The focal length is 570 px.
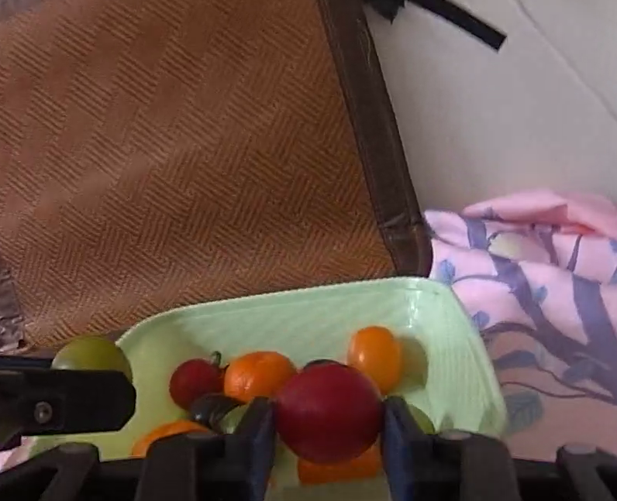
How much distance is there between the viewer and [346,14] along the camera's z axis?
41.4cm

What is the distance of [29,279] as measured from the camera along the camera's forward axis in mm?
464

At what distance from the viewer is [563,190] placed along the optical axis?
454mm

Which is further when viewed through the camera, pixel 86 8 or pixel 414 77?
pixel 414 77

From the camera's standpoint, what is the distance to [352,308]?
305 mm

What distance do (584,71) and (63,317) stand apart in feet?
1.648

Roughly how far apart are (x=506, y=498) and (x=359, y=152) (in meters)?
0.385

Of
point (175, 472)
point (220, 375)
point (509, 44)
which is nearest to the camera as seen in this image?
point (175, 472)

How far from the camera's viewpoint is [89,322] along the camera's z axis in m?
0.454

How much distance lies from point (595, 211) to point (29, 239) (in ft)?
1.554

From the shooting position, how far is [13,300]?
0.467 m

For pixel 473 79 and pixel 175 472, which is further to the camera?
pixel 473 79

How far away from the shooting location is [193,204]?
446mm

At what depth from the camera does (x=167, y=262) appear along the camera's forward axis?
1.510 feet

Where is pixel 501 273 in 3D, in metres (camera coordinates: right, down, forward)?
(0.136, 0.016, 0.391)

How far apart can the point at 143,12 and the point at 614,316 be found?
393mm

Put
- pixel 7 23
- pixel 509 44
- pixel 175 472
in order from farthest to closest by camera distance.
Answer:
pixel 509 44, pixel 7 23, pixel 175 472

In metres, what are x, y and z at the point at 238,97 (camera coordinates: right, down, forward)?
(-0.053, -0.117, 0.428)

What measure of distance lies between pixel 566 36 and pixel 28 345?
53.1 cm

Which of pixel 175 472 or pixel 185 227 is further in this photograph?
pixel 185 227

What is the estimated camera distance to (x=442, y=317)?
27.5 cm

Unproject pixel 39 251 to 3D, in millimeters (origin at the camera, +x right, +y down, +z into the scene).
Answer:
(-228, -1, 456)

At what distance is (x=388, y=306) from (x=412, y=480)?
210 mm
